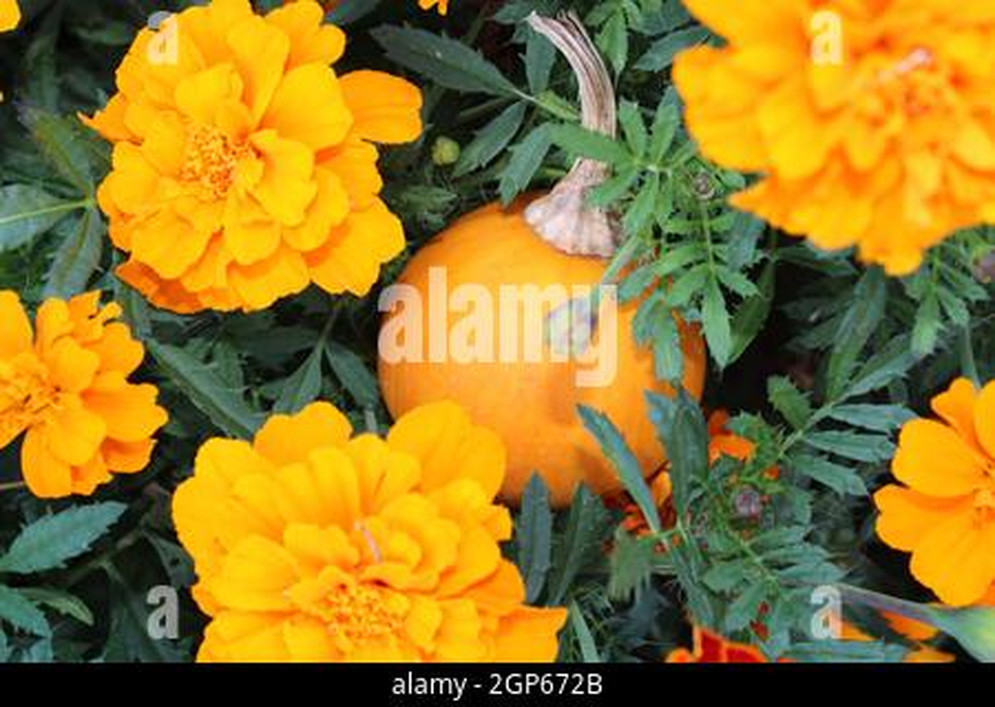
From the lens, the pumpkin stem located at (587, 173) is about 51.0 cm away.
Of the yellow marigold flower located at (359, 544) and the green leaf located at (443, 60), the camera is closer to the yellow marigold flower.
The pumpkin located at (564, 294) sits 50.2 cm from the camera.
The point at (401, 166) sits 53.0 cm from the camera.
